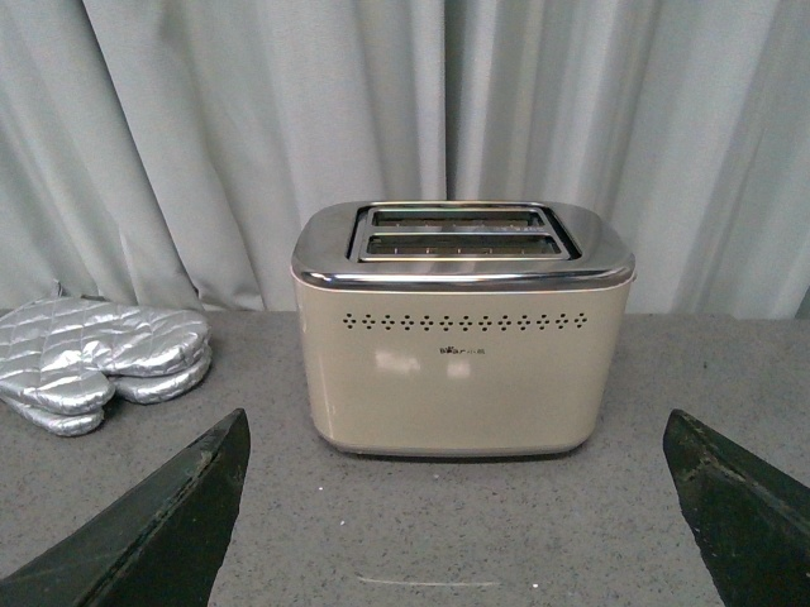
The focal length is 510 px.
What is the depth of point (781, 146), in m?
0.555
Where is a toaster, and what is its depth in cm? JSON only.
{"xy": [462, 334], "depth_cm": 35.5}
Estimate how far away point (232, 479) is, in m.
0.091
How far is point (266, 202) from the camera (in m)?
0.590
